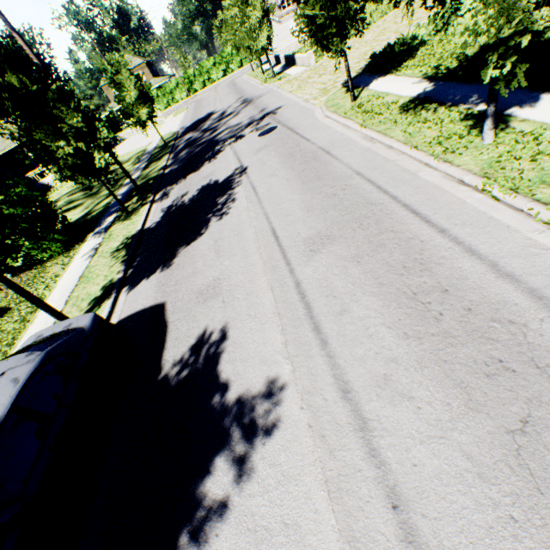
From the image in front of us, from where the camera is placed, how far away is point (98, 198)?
60.2 feet

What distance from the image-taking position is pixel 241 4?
21.2 meters

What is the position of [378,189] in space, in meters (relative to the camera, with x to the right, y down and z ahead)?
(2.45, -2.02, 6.51)

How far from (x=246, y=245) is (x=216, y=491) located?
5.05m

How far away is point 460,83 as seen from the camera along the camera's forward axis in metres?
8.55

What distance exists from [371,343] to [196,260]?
5243mm

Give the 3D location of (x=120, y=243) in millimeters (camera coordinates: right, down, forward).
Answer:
(-5921, -1204, 10555)

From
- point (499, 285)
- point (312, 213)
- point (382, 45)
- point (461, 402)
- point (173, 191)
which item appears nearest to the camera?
point (461, 402)

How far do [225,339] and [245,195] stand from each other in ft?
18.9

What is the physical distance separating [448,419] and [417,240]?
3019 millimetres

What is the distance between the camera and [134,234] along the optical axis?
1069 centimetres

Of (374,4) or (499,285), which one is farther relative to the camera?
(374,4)

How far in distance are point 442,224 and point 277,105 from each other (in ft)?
51.2

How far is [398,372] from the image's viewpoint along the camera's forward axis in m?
3.51

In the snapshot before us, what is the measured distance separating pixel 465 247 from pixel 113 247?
36.6 feet

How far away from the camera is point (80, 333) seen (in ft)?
16.2

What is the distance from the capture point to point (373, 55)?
42.6 ft

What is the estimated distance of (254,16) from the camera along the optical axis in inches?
829

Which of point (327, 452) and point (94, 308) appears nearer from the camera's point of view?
point (327, 452)

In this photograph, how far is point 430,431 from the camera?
296 centimetres

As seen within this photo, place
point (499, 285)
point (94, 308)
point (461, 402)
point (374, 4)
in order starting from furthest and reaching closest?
point (374, 4), point (94, 308), point (499, 285), point (461, 402)

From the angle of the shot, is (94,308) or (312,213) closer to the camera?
(312,213)

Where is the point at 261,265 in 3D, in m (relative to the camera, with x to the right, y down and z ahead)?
(-0.30, -0.20, 6.21)
